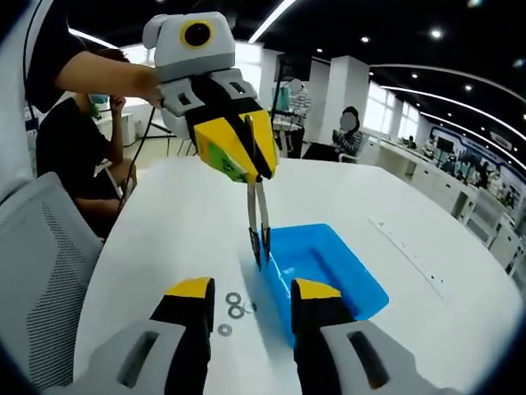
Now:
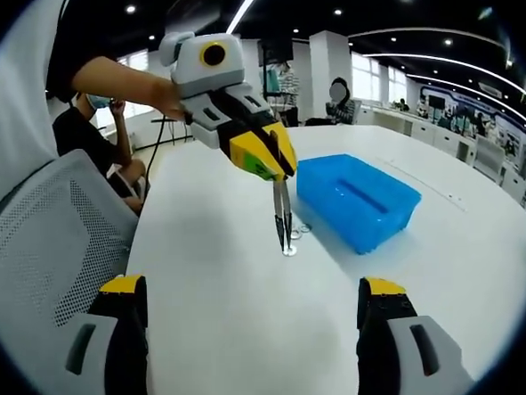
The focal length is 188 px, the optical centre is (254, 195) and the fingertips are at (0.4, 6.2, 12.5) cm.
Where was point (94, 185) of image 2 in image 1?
[61, 211]
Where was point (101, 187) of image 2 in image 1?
[67, 214]
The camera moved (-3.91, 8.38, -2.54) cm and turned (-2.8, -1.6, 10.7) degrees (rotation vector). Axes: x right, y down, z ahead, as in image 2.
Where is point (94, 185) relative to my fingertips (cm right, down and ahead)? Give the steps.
Same point in image 1: (61, 211)
Lens distortion: too large to triangulate
Depth by eye ≈ 20.5 cm
Right of the camera ≈ -23.8 cm
Down from the camera ≈ -1.4 cm
From the fingertips = (right, down, depth) - fingertips = (-23.8, -1.4, 20.5) - (0.4, 6.2, 12.5) = (-24.2, -7.6, 8.0) cm
Between the fingers? no
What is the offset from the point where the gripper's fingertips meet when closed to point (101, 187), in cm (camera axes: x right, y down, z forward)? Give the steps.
Same point in image 1: (67, 214)
Lens distortion: too large to triangulate
Depth by eye ≈ 21.5 cm
Right of the camera ≈ -23.3 cm
Down from the camera ≈ -1.2 cm
From the fingertips = (right, down, depth) - fingertips = (-23.3, -1.2, 21.5) - (0.4, 6.2, 12.5) = (-23.7, -7.4, 9.0) cm
Between the fingers? no
